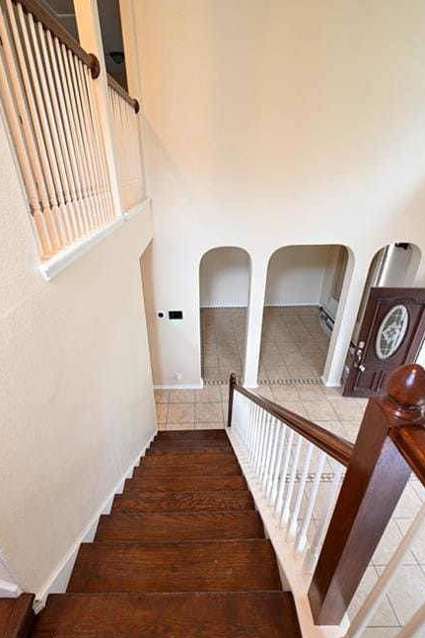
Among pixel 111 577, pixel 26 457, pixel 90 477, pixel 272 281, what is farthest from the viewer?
pixel 272 281

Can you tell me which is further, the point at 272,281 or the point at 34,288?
the point at 272,281

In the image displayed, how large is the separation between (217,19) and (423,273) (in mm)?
3841

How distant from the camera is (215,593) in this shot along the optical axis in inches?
47.1

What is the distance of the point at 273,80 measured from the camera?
330 cm

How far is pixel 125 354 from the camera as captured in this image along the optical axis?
8.25ft

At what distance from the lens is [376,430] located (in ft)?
2.44

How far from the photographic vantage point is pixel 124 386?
2498 millimetres

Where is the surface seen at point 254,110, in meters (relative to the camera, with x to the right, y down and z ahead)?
(0.44, -2.22, 3.42)

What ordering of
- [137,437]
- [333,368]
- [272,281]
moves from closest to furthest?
[137,437] < [333,368] < [272,281]

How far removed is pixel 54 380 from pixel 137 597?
91cm

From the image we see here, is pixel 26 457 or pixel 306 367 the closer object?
pixel 26 457

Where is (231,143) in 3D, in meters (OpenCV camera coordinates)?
(0.20, -1.95, 3.55)

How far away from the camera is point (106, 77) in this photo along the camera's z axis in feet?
6.62

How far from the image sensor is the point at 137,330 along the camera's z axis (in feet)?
9.44

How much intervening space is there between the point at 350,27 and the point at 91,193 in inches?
127

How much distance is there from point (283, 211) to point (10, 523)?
3832mm

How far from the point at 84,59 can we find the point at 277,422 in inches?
89.1

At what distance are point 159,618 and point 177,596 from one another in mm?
94

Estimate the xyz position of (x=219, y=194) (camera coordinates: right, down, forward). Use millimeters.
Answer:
(75, -1476, 3778)

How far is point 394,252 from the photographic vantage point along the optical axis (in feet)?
16.5

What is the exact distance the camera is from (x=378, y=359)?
15.2 feet

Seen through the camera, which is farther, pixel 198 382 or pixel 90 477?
pixel 198 382
